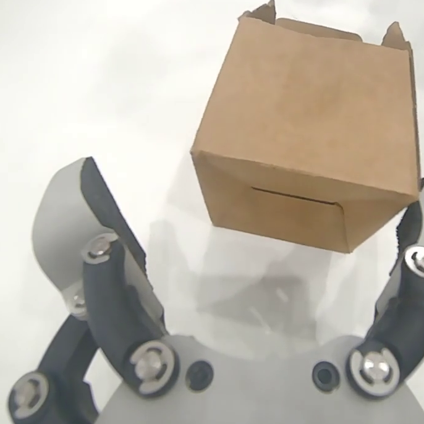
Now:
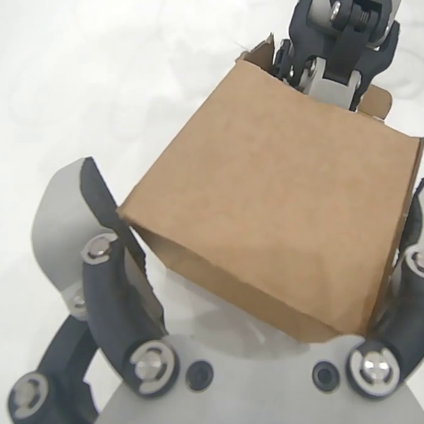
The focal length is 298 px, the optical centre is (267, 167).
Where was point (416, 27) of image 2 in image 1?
out of view
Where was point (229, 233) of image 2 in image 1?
[297, 134]
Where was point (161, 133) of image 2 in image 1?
hidden
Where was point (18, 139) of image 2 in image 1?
[101, 83]
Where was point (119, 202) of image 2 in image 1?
[185, 139]
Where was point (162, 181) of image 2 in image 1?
[245, 93]
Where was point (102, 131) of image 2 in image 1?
[171, 82]
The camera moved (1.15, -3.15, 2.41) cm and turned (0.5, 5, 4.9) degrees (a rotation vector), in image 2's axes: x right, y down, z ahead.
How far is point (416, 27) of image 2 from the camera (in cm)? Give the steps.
Match in image 1: out of view, so can't triangulate
Depth ≈ 29.0 cm
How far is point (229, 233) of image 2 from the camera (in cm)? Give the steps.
Match in image 1: (297, 134)
Lens distortion: small
Without the rotation = (297, 134) rotated by (-0.5, -5, -4.9) degrees = (268, 135)
Shift in y = 135 − 233 = -98 px
Pixels from centre = 135 − 167 = -32 px
Depth = (focal length × move down − pixels from centre × move ahead) ÷ shift = (298 × (-3.15) − (-32) × 2.41) ÷ (-98) = (-938.7 − (-77.12)) ÷ (-98) = -861.58 ÷ (-98) = 8.8 cm
